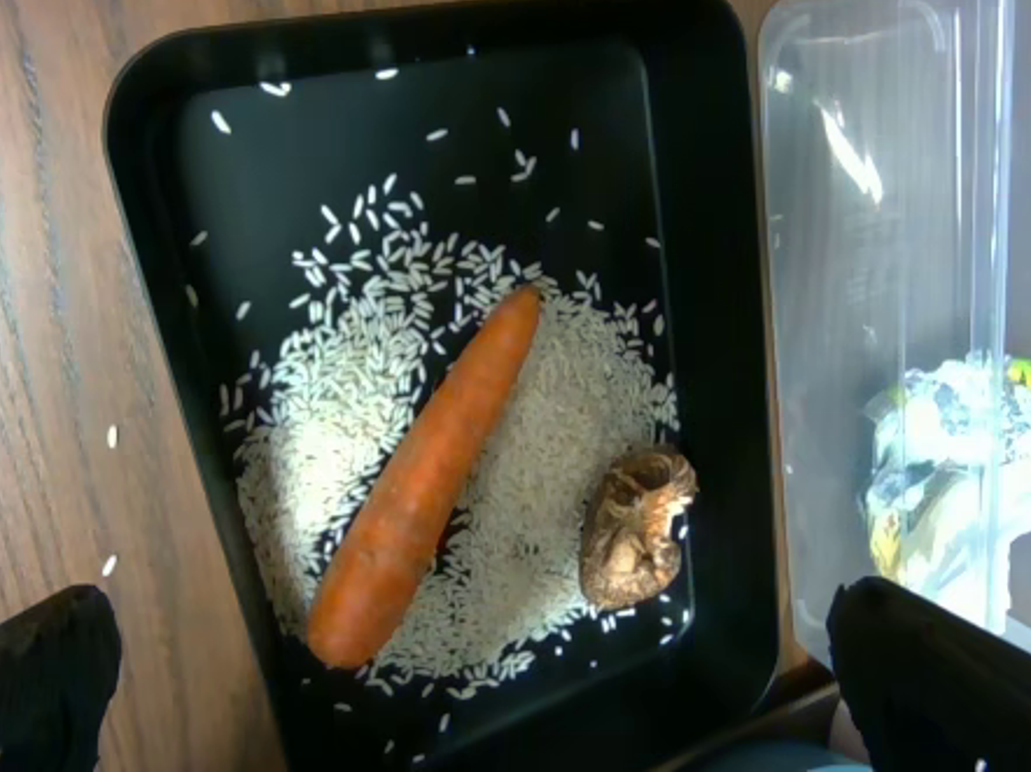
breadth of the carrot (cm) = 2.5
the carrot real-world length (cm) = 13.4
